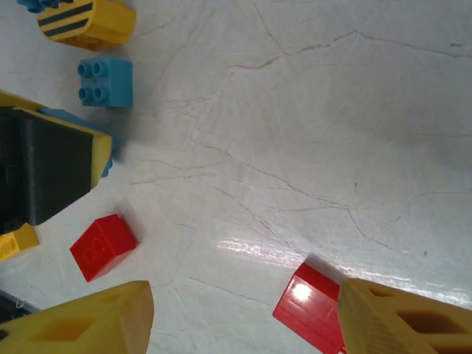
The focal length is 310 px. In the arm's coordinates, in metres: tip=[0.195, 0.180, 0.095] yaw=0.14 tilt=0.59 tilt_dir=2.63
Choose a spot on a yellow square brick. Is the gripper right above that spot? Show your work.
Yellow square brick: pixel (9, 244)
Going straight down, the gripper lands at: (318, 228)
Offset right in the image ≈ -0.302 m
Offset up in the image ≈ -0.049 m
Image right, in the arm's axes = (cos(yaw), sin(yaw)) = (cos(0.14), sin(0.14)) = (0.990, 0.140)
Image up, in the arm's axes = (-sin(yaw), cos(yaw)) = (-0.140, 0.990)
Move = offset right × image right + offset up × image up = -0.302 × (0.990, 0.140) + (-0.049) × (-0.140, 0.990) = (-0.292, -0.091) m
Target = tip + move = (0.195, 0.180) + (-0.292, -0.091) = (-0.097, 0.089) m
Length of the move = √((-0.292)² + (-0.091)²) = 0.306 m
Lined up (within 0.02 m)? 0.306 ≥ 0.02, so no
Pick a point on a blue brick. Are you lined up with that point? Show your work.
Blue brick: pixel (106, 77)
Going straight down, the gripper lands at: (318, 228)
Offset right in the image ≈ -0.137 m
Offset up in the image ≈ 0.092 m
Image right, in the arm's axes = (cos(yaw), sin(yaw)) = (cos(0.14), sin(0.14)) = (0.990, 0.140)
Image up, in the arm's axes = (-sin(yaw), cos(yaw)) = (-0.140, 0.990)
Move = offset right × image right + offset up × image up = -0.137 × (0.990, 0.140) + 0.092 × (-0.140, 0.990) = (-0.149, 0.072) m
Target = tip + move = (0.195, 0.180) + (-0.149, 0.072) = (0.046, 0.252) m
Length of the move = √((-0.149)² + 0.072²) = 0.165 m
Lined up (within 0.02 m)? 0.165 ≥ 0.02, so no
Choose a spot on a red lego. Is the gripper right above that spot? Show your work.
Red lego: pixel (103, 246)
Going straight down, the gripper lands at: (318, 228)
Offset right in the image ≈ -0.153 m
Offset up in the image ≈ -0.027 m
Image right, in the arm's axes = (cos(yaw), sin(yaw)) = (cos(0.14), sin(0.14)) = (0.990, 0.140)
Image up, in the arm's axes = (-sin(yaw), cos(yaw)) = (-0.140, 0.990)
Move = offset right × image right + offset up × image up = -0.153 × (0.990, 0.140) + (-0.027) × (-0.140, 0.990) = (-0.148, -0.048) m
Target = tip + move = (0.195, 0.180) + (-0.148, -0.048) = (0.047, 0.132) m
Length of the move = √((-0.148)² + (-0.048)²) = 0.156 m
Lined up (within 0.02 m)? 0.156 ≥ 0.02, so no
